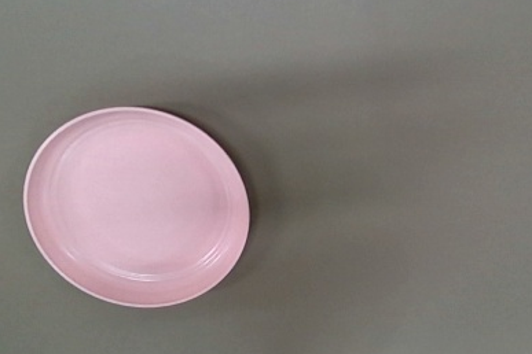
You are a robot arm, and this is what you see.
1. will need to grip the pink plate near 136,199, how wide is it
It measures about 19.6 centimetres.
